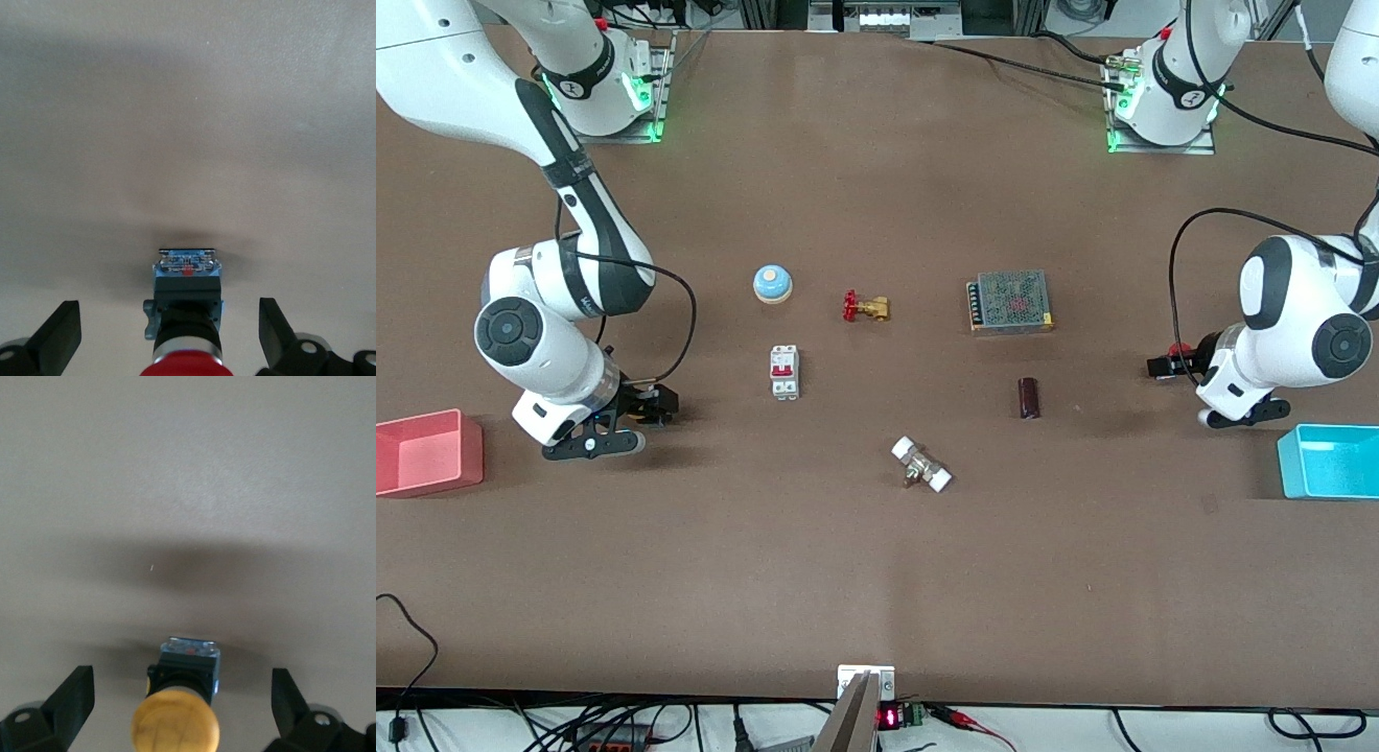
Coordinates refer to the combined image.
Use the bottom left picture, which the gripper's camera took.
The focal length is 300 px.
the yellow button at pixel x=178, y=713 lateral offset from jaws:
0.001 meters to the left
